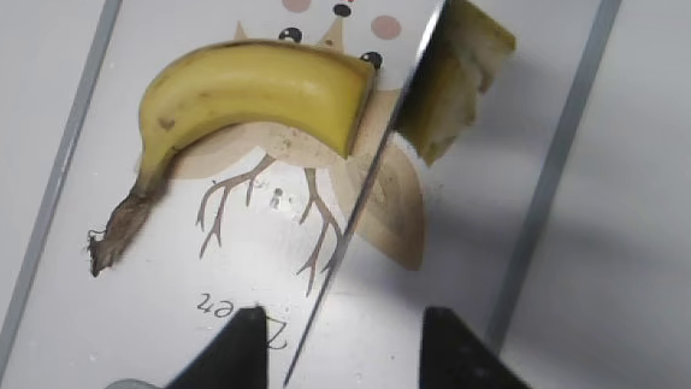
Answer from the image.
Looking down the gripper's axis, the fingertips are behind the banana at pixel 313,89 by 13 cm.
The separation between the fingertips and the blade at pixel 367,186 measures 15 cm.
Measured in the wrist cam image, the banana at pixel 313,89's vertical distance from the end effector's aim line is 3 cm up.
The off-center distance of the banana at pixel 313,89 from the gripper centerline is 1 cm to the left.
